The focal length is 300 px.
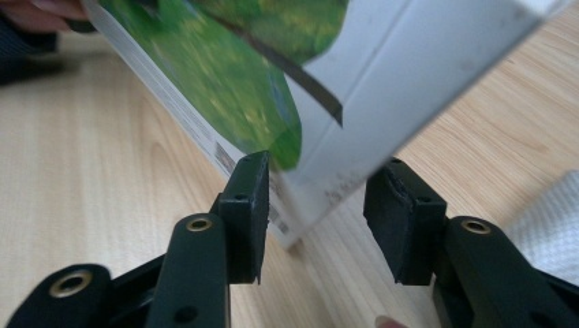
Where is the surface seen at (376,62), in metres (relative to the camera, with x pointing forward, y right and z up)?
(0.071, 0.021, 0.025)

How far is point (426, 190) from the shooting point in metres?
0.077

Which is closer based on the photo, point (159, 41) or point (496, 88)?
point (159, 41)

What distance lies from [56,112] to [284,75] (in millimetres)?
200

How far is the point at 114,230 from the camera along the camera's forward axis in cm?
15.7

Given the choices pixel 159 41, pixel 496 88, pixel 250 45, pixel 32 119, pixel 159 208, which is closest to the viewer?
pixel 250 45

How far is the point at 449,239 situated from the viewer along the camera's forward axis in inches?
2.70

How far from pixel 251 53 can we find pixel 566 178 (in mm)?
170

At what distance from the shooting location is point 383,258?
0.149 metres

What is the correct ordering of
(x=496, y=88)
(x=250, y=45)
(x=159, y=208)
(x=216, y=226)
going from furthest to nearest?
1. (x=496, y=88)
2. (x=159, y=208)
3. (x=250, y=45)
4. (x=216, y=226)

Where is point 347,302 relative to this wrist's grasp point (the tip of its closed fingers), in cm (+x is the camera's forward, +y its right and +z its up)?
(2.4, 1.8, -5.6)

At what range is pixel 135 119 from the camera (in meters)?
0.205

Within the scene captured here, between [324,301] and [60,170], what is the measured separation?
17.3cm

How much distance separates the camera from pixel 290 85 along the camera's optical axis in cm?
9.4

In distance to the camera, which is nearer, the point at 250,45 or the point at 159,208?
the point at 250,45

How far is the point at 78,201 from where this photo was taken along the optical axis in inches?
6.59

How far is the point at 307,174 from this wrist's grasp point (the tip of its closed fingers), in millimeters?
5

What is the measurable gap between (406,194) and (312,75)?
0.043 meters

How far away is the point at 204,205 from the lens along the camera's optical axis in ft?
0.546

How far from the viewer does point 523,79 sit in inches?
9.08

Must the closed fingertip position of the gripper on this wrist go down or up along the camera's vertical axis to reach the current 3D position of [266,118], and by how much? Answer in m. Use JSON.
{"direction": "up", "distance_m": 0.025}

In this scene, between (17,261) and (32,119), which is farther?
(32,119)

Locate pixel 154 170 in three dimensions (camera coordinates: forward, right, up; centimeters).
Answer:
(18.0, -8.1, -0.3)

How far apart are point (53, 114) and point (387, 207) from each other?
23.4cm

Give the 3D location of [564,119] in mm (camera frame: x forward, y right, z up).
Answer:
(206, 193, 31)

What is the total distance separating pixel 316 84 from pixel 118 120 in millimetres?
172

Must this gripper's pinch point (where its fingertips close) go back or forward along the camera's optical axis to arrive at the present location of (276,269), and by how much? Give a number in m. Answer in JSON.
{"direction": "forward", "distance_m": 0.033}
